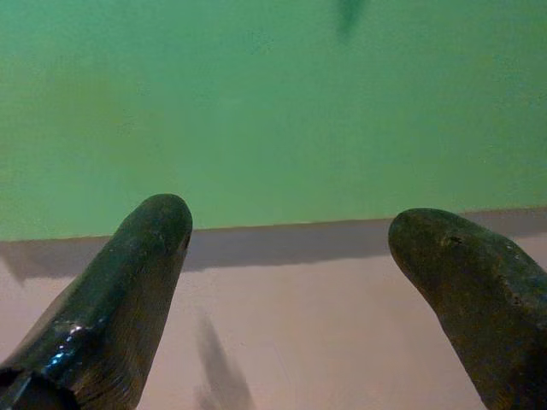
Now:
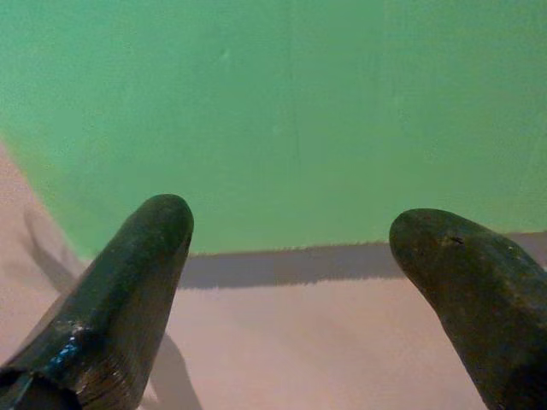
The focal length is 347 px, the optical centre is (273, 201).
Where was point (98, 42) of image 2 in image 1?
out of view
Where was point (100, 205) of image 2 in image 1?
[0, 183]
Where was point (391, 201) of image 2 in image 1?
[246, 181]
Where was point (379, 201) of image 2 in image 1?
[236, 181]
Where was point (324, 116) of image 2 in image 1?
[178, 109]
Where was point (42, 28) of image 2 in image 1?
out of view
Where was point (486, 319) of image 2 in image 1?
on the gripper
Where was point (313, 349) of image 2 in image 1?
[214, 326]
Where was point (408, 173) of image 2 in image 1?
[254, 158]
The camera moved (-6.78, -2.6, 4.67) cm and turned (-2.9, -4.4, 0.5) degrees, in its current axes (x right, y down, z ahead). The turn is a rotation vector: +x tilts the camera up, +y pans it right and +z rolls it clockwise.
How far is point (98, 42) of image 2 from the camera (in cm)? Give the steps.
In image 1: out of view, so can't triangulate
Estimated depth ≈ 15.4 cm
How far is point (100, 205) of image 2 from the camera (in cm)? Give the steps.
In image 1: (0, 183)
Lens distortion: small
Corrected for the turn = (0, 183) rotated by (2.9, 4.4, -0.5) degrees = (40, 169)
Disparity in x = 40 - 100 = -60 px
Pixels from centre = 40 - 273 = -233 px
Depth = (focal length × move right - pixels from centre × move ahead) / disparity = (347 × (-6.78) - (-233) × 4.67) / (-60) = (-2352.66 - (-1088.11)) / (-60) = -1264.55 / (-60) = 21.1 cm
